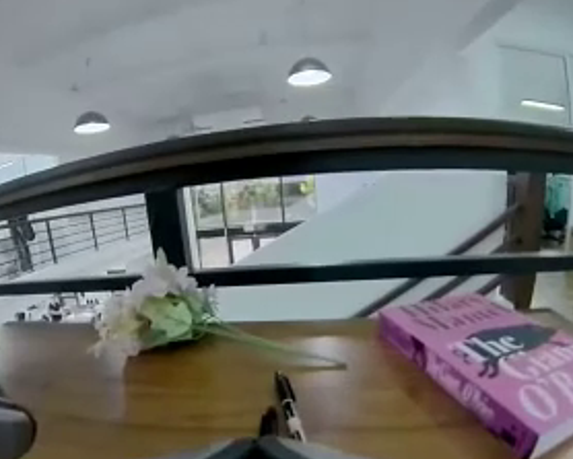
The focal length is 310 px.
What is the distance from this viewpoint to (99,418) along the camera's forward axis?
22.4 centimetres

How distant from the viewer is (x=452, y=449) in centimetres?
18.2

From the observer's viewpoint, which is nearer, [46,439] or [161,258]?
[46,439]

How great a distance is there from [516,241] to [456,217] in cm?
46.2

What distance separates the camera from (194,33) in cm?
391.4

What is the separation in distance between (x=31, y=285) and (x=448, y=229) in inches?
85.32

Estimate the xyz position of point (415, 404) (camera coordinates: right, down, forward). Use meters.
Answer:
(0.119, 0.151, 0.239)

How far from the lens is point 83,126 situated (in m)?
3.86

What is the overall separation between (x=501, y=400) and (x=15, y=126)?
18.072 ft

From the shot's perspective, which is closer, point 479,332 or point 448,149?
point 479,332

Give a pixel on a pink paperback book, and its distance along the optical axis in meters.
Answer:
[506, 367], 0.231 meters

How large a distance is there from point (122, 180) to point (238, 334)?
0.33 m

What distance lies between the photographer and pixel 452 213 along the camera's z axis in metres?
1.98

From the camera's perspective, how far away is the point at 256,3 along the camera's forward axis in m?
3.59

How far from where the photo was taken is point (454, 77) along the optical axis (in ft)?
9.85

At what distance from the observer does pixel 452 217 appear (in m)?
1.98

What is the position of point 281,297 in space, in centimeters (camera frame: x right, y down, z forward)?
(-3.0, 44.8, 201.0)

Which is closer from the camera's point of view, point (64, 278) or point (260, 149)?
point (260, 149)
